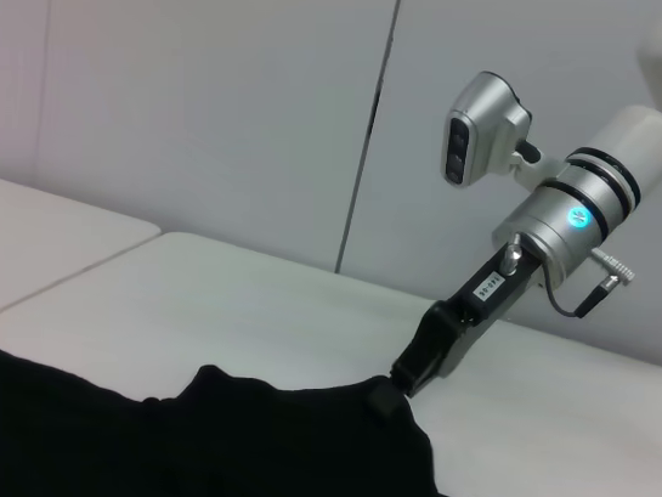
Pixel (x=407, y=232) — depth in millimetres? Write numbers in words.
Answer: eight hundred twenty millimetres
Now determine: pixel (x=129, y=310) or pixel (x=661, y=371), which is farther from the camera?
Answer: pixel (x=661, y=371)
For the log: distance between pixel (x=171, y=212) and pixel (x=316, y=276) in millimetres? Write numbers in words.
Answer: one hundred ninety-nine millimetres
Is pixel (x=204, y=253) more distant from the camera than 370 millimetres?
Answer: yes
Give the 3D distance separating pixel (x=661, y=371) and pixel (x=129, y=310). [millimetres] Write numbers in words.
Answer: five hundred twenty-five millimetres
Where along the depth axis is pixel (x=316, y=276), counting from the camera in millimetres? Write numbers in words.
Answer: eight hundred eight millimetres
